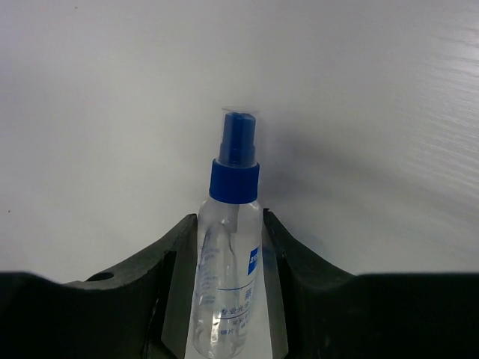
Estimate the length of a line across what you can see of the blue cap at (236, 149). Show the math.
Real span ≈ 3.9 cm
Opposite edges: (232, 203), (239, 112)
Span in the image = sqrt((239 - 232)^2 + (203 - 112)^2) = 91 px
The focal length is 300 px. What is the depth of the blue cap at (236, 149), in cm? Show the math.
Depth = focal length * real span / span in the image = 300 * 3.9 / 91 = 12.9 cm
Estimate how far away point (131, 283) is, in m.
0.066
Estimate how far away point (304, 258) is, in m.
0.088
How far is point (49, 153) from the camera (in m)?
0.240
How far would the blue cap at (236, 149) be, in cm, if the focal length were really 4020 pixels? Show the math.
Depth = focal length * real span / span in the image = 4020 * 3.9 / 91 = 172.3 cm
